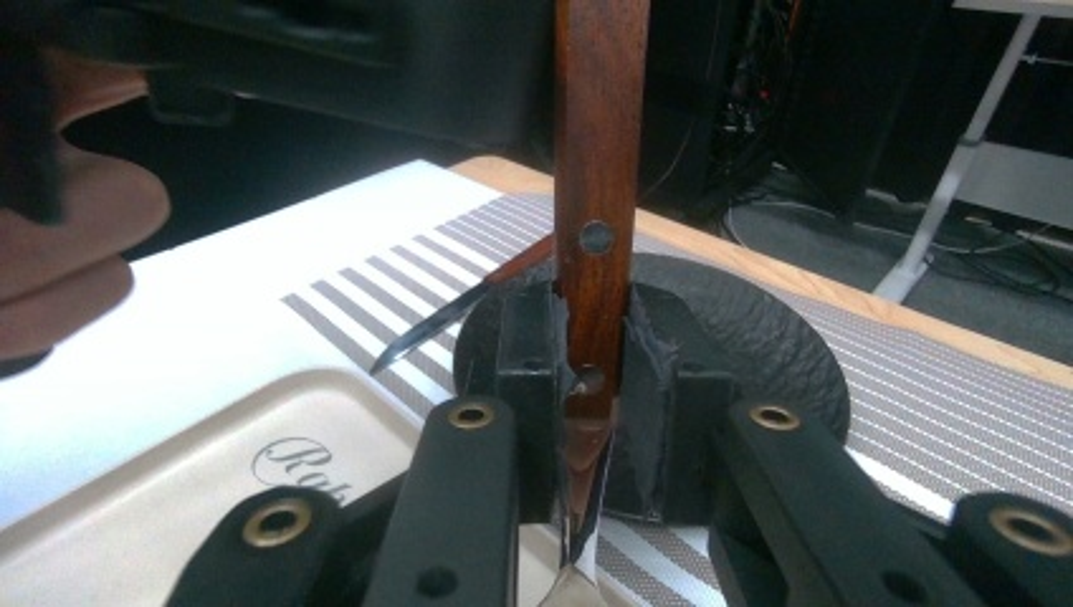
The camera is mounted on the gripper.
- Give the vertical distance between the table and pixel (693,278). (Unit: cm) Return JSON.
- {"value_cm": 3.5}
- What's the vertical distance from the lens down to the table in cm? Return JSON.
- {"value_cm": 23.3}
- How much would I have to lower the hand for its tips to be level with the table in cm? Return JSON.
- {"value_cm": 16.2}
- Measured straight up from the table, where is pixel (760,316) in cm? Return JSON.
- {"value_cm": 3.5}
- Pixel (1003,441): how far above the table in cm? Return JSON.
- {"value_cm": 1.9}
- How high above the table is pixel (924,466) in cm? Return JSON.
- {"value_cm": 1.7}
